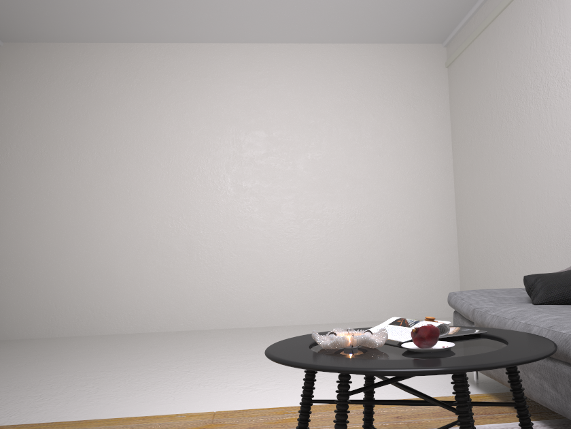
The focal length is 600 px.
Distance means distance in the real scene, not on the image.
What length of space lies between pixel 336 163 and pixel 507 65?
89.0 inches

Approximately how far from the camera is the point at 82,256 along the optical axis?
263 inches

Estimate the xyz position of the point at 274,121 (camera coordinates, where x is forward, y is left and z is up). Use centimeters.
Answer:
(687, 12, 106)

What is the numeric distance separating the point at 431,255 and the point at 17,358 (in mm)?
4285

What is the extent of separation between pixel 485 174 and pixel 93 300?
433 cm

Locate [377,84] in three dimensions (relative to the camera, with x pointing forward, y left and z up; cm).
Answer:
(695, -108, 152)

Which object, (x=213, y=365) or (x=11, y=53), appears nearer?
(x=213, y=365)

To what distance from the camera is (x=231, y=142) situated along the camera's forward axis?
6.84 metres

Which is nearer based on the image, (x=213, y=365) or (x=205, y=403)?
(x=205, y=403)

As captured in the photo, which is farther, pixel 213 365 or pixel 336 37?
pixel 336 37

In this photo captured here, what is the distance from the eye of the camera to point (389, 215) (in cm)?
685

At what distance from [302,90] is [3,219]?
3537 millimetres

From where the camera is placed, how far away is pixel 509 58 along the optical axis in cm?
524

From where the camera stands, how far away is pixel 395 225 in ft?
22.5

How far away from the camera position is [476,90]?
6071mm

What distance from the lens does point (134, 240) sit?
672 centimetres

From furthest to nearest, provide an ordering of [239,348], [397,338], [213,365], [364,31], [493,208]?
[364,31] → [493,208] → [239,348] → [213,365] → [397,338]

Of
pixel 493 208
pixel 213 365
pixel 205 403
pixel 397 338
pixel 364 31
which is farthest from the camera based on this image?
pixel 364 31

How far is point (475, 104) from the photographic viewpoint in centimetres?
612

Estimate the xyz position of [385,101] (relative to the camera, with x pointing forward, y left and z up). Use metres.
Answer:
(6.94, -1.16, 1.32)

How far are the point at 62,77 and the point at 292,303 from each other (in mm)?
3561

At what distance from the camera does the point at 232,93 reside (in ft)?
22.6

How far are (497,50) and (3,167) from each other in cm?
527
